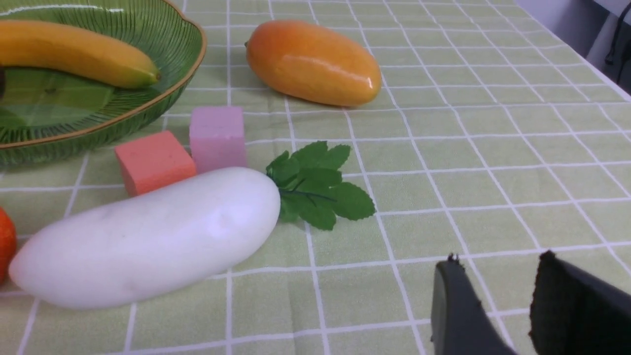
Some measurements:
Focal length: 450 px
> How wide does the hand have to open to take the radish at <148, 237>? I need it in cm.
4.8
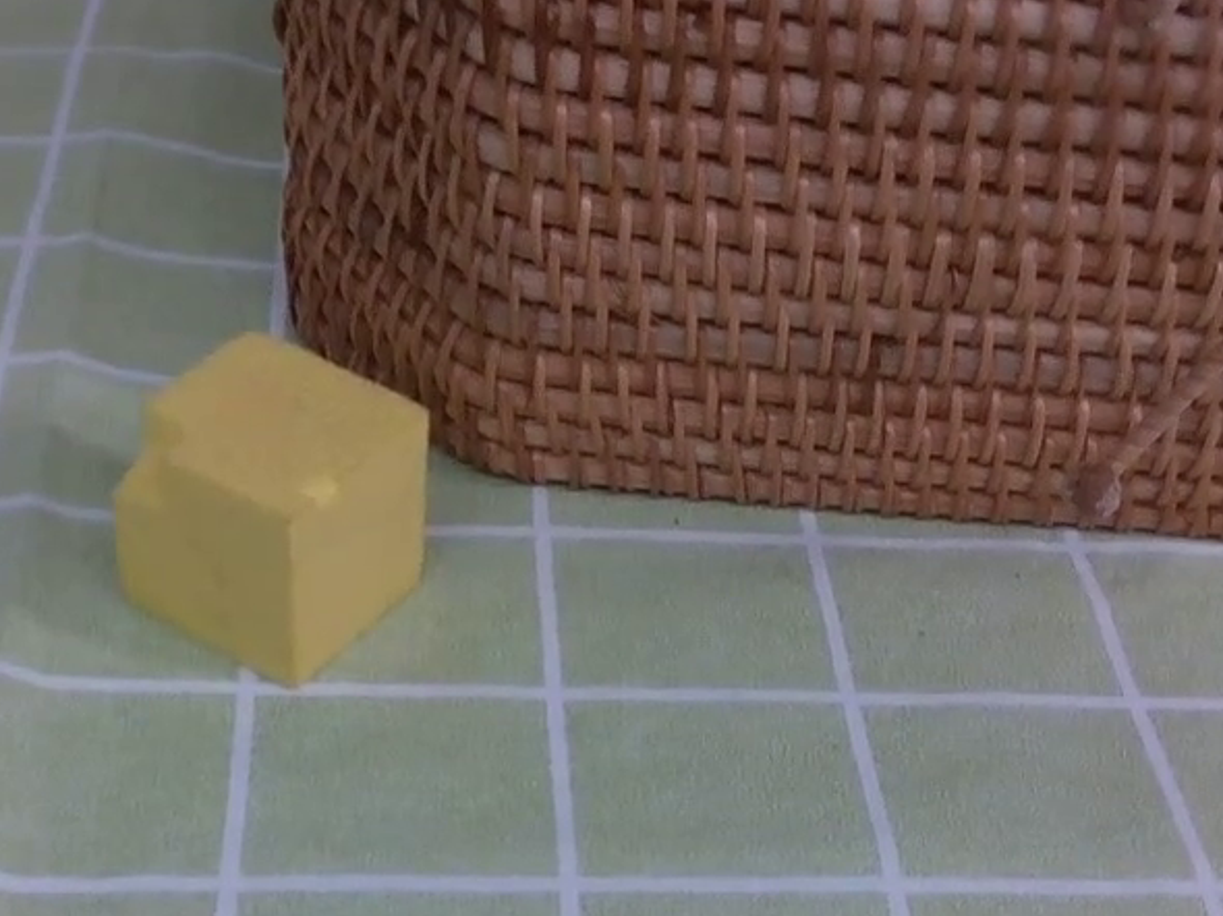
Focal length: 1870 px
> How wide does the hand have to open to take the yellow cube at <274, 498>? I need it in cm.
4.8
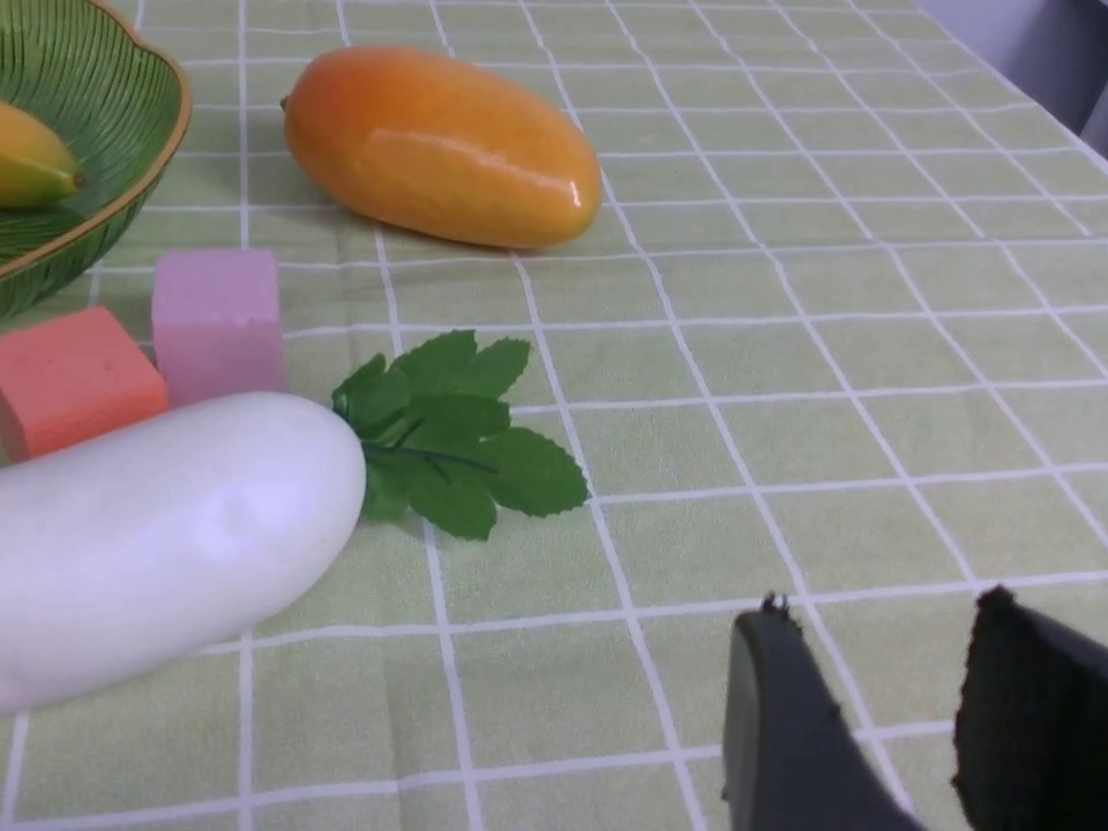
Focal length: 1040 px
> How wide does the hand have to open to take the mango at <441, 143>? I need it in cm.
6.1
